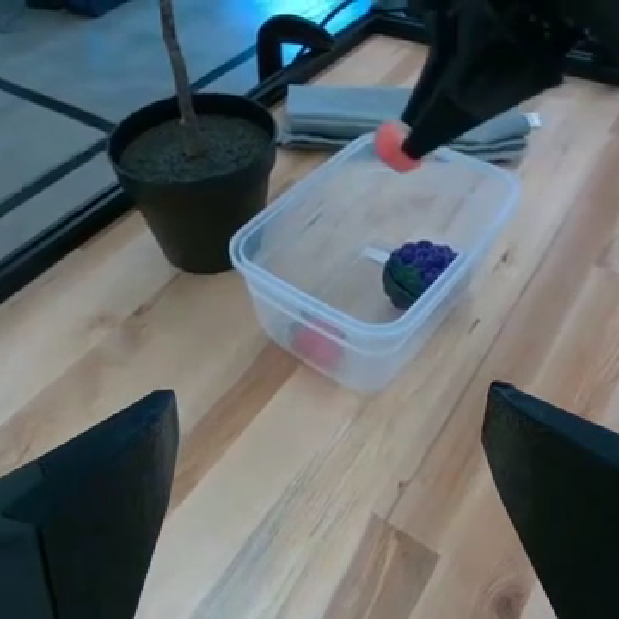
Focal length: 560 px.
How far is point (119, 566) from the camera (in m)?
0.079
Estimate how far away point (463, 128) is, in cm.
29.2
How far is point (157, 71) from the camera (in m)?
2.629
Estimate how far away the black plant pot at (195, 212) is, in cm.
38.4
